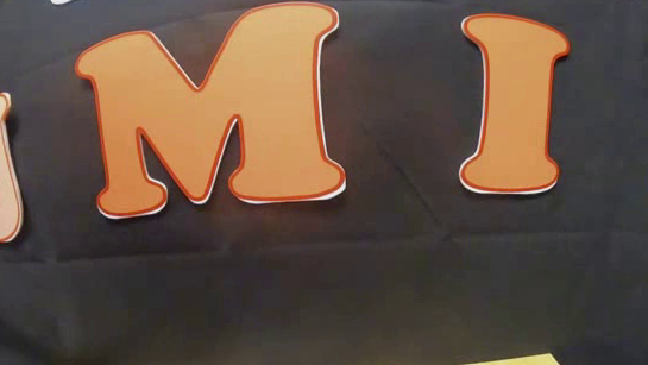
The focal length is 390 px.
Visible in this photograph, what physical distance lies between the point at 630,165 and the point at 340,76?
19.05 inches

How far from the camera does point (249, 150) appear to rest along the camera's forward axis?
1.612 feet

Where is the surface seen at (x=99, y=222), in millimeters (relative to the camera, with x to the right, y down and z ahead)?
(-352, 47, 527)

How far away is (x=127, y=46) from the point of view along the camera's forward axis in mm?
450

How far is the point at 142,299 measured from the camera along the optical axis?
572 millimetres

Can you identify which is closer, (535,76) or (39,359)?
(535,76)

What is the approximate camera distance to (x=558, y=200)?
1.680 ft

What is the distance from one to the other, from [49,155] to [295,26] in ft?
1.37

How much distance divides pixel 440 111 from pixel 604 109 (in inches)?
10.85

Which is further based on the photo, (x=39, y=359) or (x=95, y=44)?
(x=39, y=359)

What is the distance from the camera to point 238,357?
61.7 centimetres

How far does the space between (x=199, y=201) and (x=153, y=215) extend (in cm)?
7.9

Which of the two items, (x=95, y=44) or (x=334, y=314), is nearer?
(x=95, y=44)

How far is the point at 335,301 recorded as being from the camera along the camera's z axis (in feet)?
1.88

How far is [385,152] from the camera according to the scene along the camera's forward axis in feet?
1.63

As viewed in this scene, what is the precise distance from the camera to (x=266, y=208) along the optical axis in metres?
0.52

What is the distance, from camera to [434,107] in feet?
1.57

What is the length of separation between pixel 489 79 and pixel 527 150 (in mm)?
127

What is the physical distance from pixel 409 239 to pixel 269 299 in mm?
243

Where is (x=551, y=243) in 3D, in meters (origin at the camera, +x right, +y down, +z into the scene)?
(0.365, 0.087, 0.534)

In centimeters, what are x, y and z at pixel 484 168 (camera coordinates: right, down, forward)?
(21.9, -3.3, 50.1)
